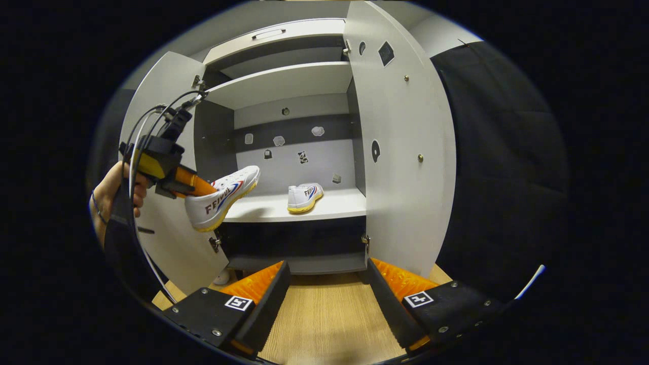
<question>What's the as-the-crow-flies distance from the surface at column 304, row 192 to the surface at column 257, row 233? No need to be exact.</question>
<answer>46 cm</answer>
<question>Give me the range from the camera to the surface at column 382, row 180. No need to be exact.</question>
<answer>26 cm</answer>
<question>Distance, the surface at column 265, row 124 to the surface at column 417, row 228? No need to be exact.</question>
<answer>65 cm</answer>
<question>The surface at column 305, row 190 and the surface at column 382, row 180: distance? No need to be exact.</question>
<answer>22 cm</answer>
